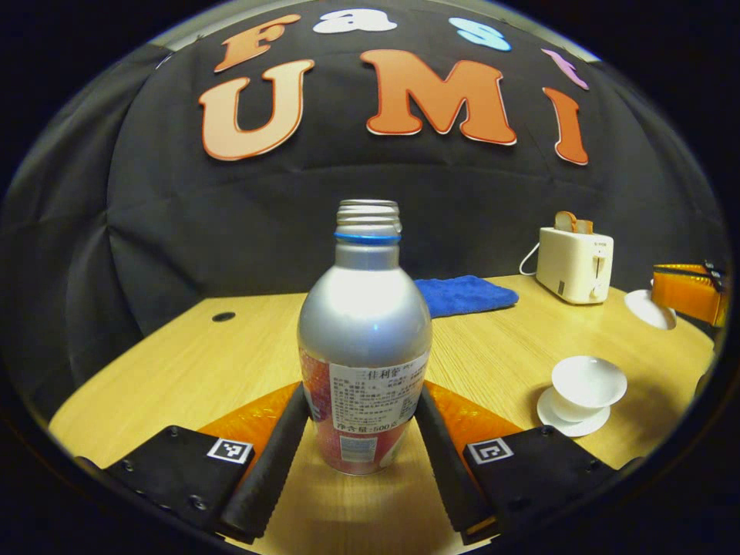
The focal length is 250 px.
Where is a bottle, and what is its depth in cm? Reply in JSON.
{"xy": [364, 321], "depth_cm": 8.6}
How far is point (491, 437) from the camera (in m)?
0.07
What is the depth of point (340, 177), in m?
0.47
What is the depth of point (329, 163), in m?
0.45
